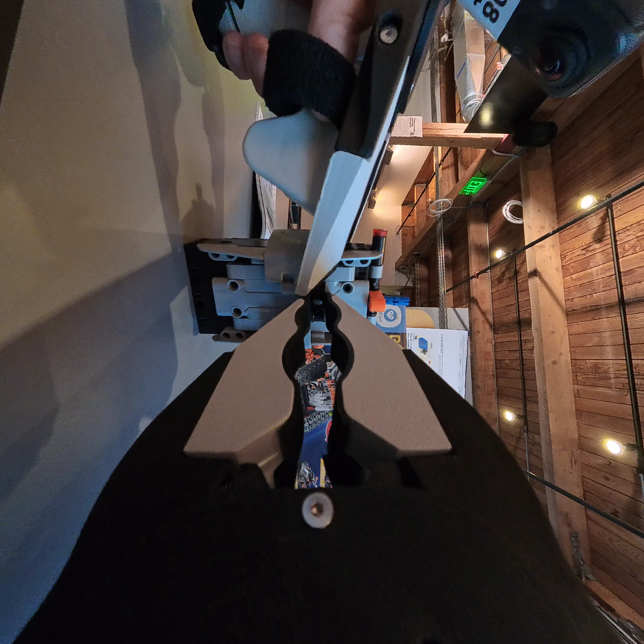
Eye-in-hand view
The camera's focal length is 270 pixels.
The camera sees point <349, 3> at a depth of ten centimetres.
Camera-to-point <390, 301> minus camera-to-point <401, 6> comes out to thirty-eight centimetres.
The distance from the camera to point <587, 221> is two hundred seventy-five centimetres.
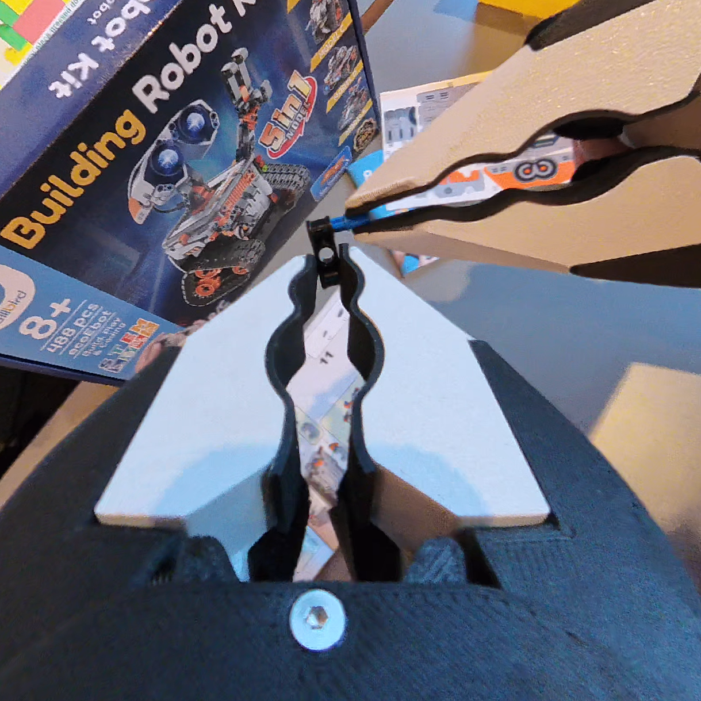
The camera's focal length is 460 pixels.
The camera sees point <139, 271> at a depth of thirty centimetres.
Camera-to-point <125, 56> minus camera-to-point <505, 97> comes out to nine centimetres.
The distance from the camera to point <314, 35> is twenty-eight centimetres.
